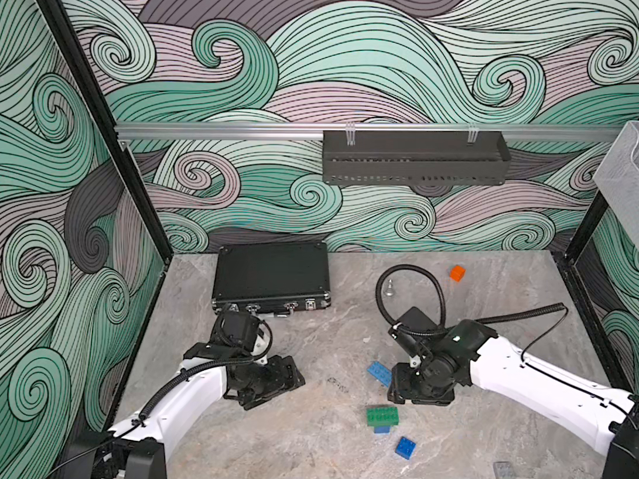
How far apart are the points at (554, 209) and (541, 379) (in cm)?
81.9
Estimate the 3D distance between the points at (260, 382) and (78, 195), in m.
0.554
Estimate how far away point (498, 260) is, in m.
1.225
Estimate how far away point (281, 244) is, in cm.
121.8
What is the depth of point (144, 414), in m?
0.478
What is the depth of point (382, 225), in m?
1.209
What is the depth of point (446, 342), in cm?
59.2
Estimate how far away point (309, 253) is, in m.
1.194
